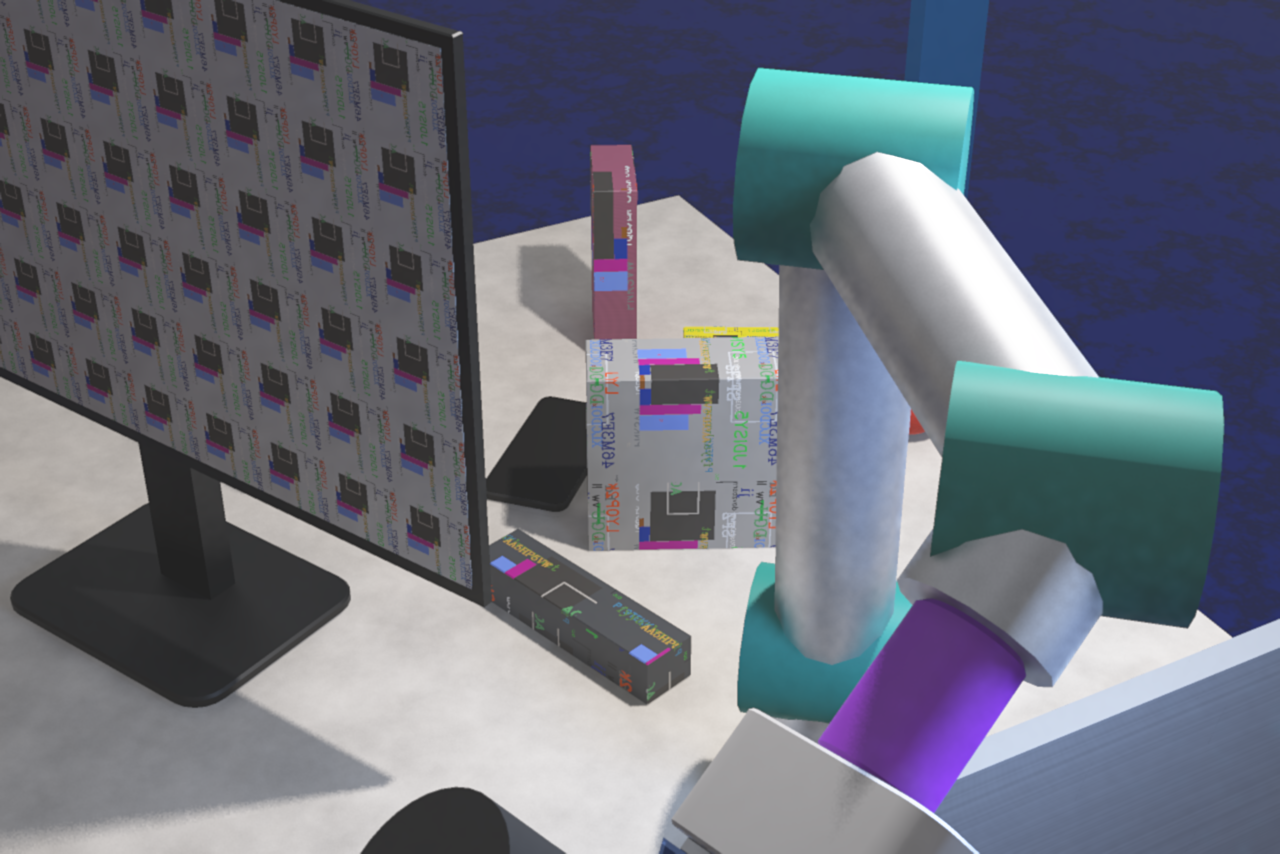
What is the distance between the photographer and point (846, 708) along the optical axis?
71.1 cm

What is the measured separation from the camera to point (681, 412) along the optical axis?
1.39 meters

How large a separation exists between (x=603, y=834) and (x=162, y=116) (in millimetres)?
536

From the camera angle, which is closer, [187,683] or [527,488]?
[187,683]

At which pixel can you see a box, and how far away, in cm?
(588,617), 132.9 cm

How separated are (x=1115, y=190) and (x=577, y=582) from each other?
2.86 m

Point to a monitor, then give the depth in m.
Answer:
[243, 310], 1.183 m

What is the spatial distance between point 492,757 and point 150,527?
382 mm

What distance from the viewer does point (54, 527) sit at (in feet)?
4.86

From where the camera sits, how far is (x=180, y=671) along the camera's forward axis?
1321mm

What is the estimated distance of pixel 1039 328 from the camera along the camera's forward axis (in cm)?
75.9

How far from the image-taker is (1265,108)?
14.153 ft

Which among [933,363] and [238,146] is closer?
[933,363]

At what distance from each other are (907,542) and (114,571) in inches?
24.40

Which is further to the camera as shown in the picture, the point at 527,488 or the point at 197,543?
the point at 527,488

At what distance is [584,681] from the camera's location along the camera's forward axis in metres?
1.33

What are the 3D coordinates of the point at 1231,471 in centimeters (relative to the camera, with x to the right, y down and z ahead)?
(98.1, 7.4, 305.7)

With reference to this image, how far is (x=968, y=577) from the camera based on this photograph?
0.70m

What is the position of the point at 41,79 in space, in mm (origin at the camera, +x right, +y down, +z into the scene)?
(-389, -226, 1200)
